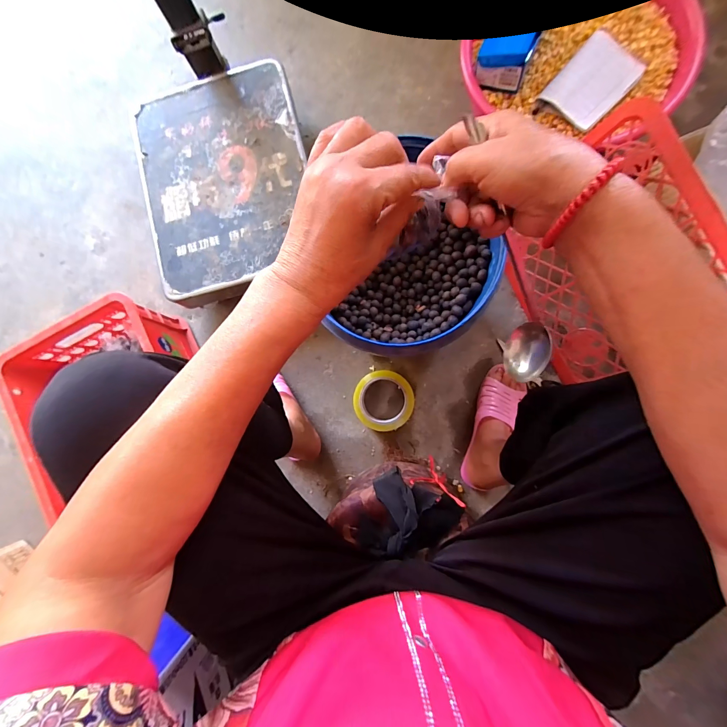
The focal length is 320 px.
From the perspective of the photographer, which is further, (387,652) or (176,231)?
(176,231)

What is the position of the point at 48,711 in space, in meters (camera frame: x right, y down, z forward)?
(-0.127, 0.140, 0.128)

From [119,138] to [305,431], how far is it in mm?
802

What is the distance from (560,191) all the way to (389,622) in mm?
296

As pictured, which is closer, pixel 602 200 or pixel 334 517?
pixel 602 200

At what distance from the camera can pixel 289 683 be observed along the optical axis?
0.192 m

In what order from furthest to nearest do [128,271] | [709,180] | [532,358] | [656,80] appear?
1. [128,271]
2. [656,80]
3. [709,180]
4. [532,358]

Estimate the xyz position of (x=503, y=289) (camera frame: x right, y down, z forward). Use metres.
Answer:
(0.272, -0.144, 0.617)

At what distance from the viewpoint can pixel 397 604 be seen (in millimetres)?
240

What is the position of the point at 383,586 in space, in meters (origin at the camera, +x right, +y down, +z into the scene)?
(0.019, 0.204, 0.290)

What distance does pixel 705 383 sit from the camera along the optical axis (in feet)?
0.529

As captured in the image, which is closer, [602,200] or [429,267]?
[602,200]

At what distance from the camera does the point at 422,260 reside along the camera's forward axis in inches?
18.36

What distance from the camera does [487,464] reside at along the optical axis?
506 millimetres

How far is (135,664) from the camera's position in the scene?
0.160 metres

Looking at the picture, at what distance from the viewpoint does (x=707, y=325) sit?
0.158m

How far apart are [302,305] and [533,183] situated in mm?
155

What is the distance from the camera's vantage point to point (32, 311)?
71.0cm

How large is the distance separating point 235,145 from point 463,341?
1.852 ft

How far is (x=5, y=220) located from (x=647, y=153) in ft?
4.103

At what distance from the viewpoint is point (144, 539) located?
0.179 meters

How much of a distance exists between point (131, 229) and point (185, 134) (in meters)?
0.254

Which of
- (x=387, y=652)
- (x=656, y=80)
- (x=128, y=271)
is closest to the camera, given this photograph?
(x=387, y=652)
